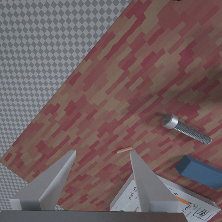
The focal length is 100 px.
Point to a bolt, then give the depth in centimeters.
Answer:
(184, 129), 20.7 centimeters

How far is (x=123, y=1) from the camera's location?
0.71m

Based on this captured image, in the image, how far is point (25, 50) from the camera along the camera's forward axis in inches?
32.82

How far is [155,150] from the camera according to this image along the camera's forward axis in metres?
0.25

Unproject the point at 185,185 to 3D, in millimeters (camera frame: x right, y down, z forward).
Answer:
(200, 200, 272)

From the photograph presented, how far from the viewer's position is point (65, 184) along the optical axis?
29.8cm

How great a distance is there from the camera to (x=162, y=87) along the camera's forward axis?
212mm

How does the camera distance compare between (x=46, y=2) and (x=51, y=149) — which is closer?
(x=51, y=149)

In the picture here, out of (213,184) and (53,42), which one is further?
(53,42)

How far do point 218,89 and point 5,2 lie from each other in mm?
1379

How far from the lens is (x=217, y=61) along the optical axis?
194 mm

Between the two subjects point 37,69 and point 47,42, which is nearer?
point 47,42

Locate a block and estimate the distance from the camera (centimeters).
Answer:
[200, 172], 23.2 centimeters

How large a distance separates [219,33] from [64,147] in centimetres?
40.4

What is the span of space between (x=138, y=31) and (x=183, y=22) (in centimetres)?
8.0

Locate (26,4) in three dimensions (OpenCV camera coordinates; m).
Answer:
(-0.631, -0.790, 0.751)

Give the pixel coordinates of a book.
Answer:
(186,197)

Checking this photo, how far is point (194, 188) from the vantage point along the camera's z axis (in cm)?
27.2

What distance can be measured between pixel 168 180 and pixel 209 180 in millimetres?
87

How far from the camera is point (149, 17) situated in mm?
182
